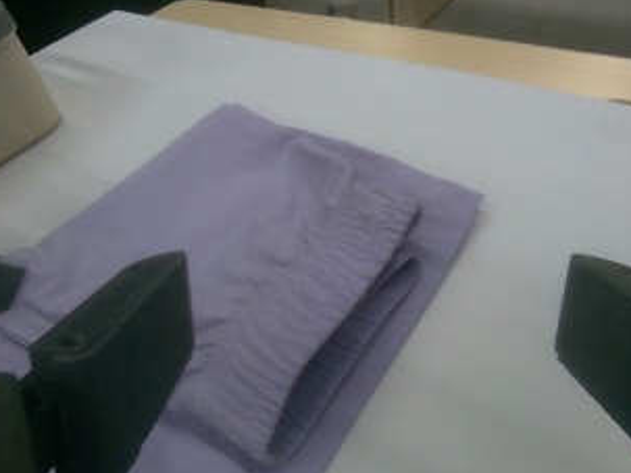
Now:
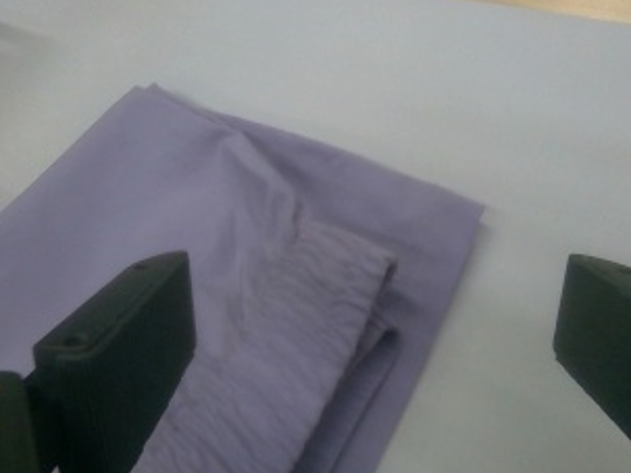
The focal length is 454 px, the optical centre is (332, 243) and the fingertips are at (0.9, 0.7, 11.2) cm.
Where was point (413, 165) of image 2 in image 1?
[433, 169]
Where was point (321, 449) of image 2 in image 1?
[358, 332]
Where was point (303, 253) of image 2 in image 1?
[355, 202]
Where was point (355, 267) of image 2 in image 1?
[394, 208]
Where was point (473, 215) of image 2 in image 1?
[476, 201]
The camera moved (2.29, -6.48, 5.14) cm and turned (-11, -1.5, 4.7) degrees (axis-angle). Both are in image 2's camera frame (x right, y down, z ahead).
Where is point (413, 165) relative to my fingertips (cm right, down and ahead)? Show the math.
Same point in image 1: (433, 169)
Lens distortion: small
Without the rotation = (433, 169) rotated by (11, 1.5, -4.7) degrees = (441, 65)
Disparity in y = 65 - 165 = -100 px
Pixels from centre = 65 - 243 = -178 px
Depth = (focal length * move down - pixels from centre * move ahead) / disparity = (454 * (-6.48) - (-178) * 5.14) / (-100) = (-2941.92 - (-914.92)) / (-100) = -2027 / (-100) = 20.3 cm
Right of the camera = (x - centre x) * depth / focal length = (413 - 332) * 20.3 / 454 = 3.6 cm
Down from the camera = (y - centre y) * depth / focal length = (165 - 243) * 20.3 / 454 = -3.5 cm
Offset = (right, down, depth) - fingertips = (3.6, -3.5, 20.3) - (0.9, 0.7, 11.2) = (2.7, -4.2, 9.1) cm
Between the fingers? no
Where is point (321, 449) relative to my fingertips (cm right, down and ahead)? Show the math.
Same point in image 1: (358, 332)
Lens distortion: small
Without the rotation = (358, 332) rotated by (11, 1.5, -4.7) degrees = (373, 241)
Disparity in y = 241 - 449 = -208 px
Pixels from centre = 241 - 243 = -2 px
Depth = (focal length * move down - pixels from centre * move ahead) / disparity = (454 * (-6.48) - (-2) * 5.14) / (-208) = (-2941.92 - (-10.28)) / (-208) = -2931.64 / (-208) = 14.1 cm
Right of the camera = (x - centre x) * depth / focal length = (321 - 332) * 14.1 / 454 = -0.3 cm
Down from the camera = (y - centre y) * depth / focal length = (449 - 243) * 14.1 / 454 = 6.4 cm
Offset = (right, down, depth) - fingertips = (-0.3, 6.4, 14.1) - (0.9, 0.7, 11.2) = (-1.2, 5.7, 2.9) cm
Between the fingers? no
